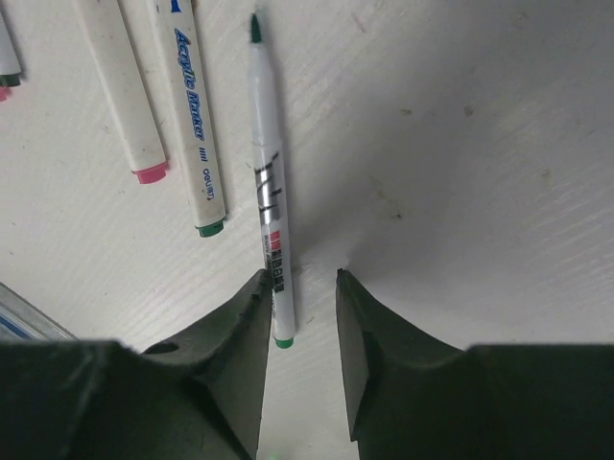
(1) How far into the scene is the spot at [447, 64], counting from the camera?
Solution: 98 millimetres
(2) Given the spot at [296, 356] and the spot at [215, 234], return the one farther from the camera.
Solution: the spot at [296, 356]
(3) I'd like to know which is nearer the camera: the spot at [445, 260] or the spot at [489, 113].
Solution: the spot at [489, 113]
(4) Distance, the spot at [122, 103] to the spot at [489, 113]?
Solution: 115 millimetres
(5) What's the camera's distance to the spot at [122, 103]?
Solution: 124 millimetres
